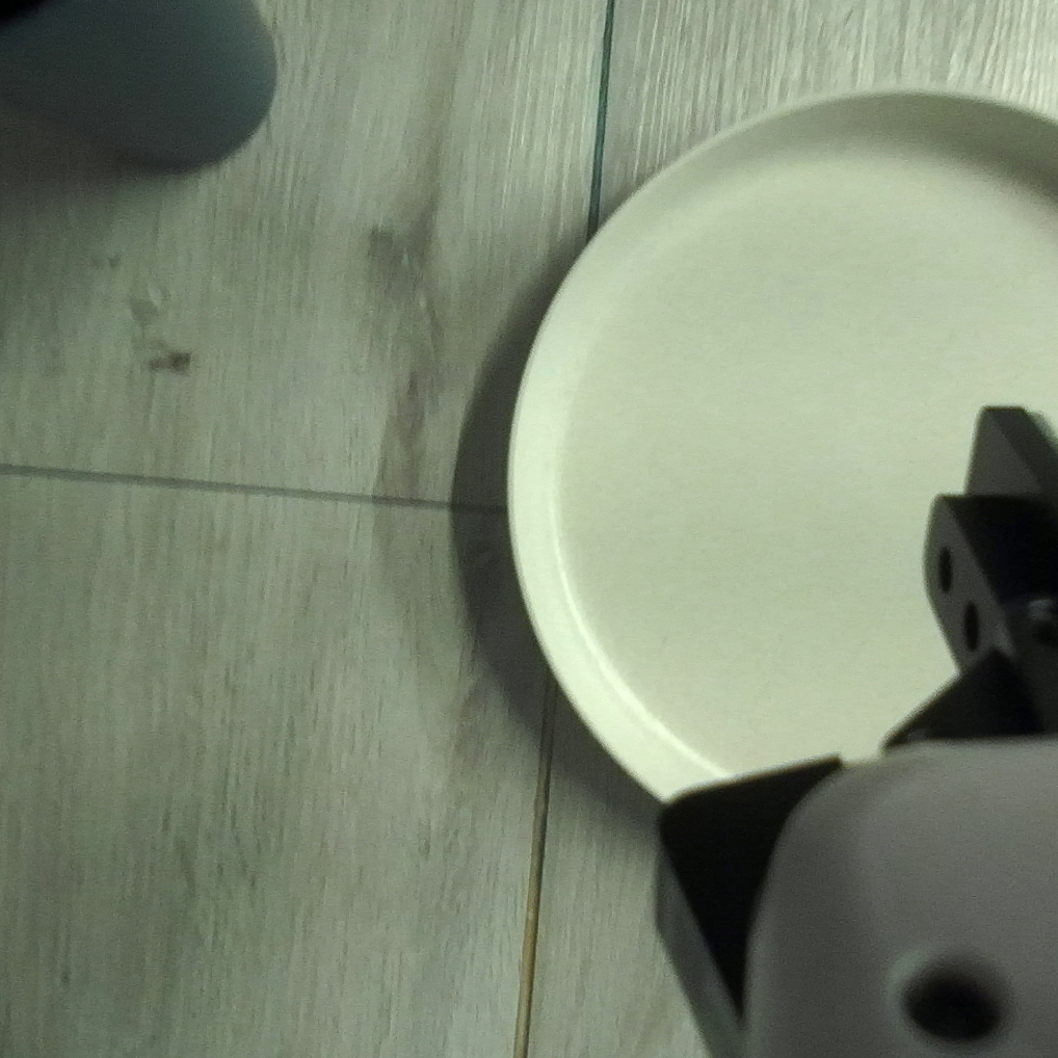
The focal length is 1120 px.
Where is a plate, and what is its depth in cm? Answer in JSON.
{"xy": [857, 280], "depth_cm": 36.9}
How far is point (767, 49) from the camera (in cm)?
36.7
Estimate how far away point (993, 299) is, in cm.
37.1
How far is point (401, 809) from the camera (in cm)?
37.2
